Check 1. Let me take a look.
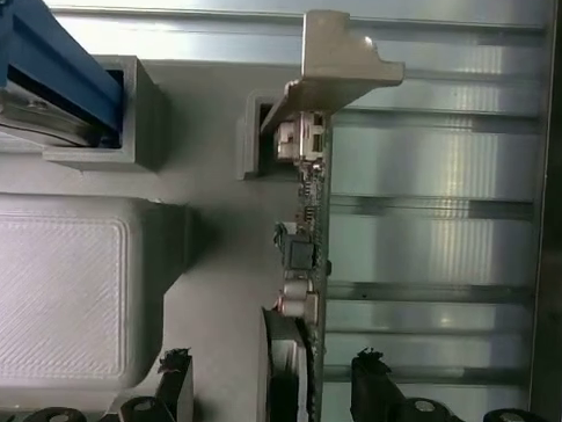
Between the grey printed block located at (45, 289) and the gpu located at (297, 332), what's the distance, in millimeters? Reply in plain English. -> Just about 90 millimeters.
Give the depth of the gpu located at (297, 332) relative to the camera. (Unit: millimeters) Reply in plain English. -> Somewhere near 138 millimeters.
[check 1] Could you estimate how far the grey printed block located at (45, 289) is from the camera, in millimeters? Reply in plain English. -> 61 millimeters or so.
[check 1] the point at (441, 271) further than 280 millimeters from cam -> No.
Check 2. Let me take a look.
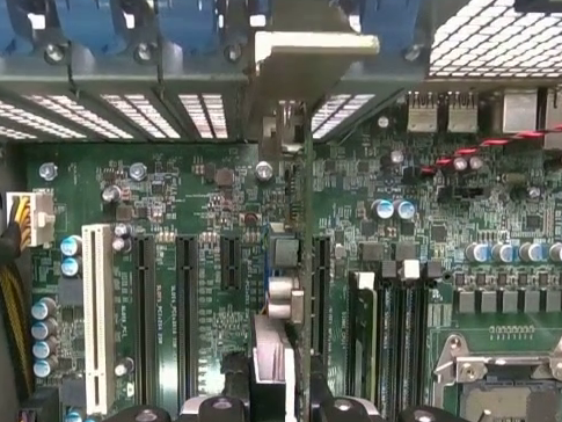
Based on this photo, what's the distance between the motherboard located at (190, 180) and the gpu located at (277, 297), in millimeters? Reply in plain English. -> approx 93 millimeters
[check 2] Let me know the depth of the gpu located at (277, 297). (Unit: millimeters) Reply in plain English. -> I'd estimate 137 millimeters.
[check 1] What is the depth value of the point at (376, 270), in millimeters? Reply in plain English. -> Close to 215 millimeters.
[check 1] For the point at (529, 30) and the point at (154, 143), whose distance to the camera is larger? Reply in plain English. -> The point at (529, 30) is further.
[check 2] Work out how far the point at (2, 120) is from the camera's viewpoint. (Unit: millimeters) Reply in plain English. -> That's 147 millimeters.
